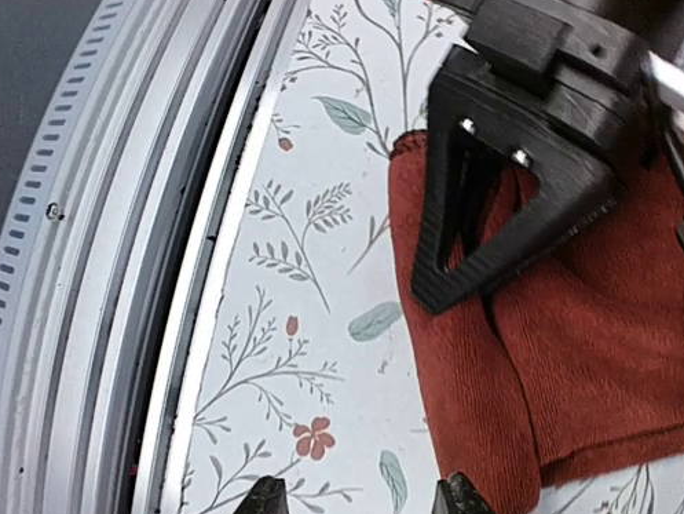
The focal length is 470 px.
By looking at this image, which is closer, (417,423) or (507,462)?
(507,462)

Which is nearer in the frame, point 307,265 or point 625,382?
point 625,382

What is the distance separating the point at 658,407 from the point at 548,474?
0.052 metres

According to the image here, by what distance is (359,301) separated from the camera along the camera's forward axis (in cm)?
19.8

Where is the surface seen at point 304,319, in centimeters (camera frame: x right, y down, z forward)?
(-1.6, 2.7, 20.1)

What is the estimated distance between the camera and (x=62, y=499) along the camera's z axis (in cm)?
20.2

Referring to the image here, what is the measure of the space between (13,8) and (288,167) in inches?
14.26

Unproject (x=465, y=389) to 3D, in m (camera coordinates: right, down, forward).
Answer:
(0.042, 0.045, 0.150)

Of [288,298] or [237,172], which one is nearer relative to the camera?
[288,298]

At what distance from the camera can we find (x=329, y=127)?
0.726ft

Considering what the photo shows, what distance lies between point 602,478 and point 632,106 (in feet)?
0.484

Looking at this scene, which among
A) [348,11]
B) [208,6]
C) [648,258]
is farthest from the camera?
[208,6]

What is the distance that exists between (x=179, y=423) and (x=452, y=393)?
5.16 inches

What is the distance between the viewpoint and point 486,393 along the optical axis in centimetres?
14.8

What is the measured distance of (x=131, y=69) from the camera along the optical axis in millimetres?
260

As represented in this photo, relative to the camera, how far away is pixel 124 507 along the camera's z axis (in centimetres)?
20.9

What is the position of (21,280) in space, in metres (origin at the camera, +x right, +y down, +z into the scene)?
(-0.194, 0.014, 0.238)

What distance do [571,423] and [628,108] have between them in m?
0.114

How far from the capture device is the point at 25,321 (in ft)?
0.757

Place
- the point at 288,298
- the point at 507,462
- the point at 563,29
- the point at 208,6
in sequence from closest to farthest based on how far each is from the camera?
the point at 563,29 → the point at 507,462 → the point at 288,298 → the point at 208,6

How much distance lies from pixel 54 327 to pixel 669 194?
1.035 feet

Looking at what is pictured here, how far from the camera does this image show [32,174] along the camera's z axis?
25.8 cm

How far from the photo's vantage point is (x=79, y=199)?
0.242 meters
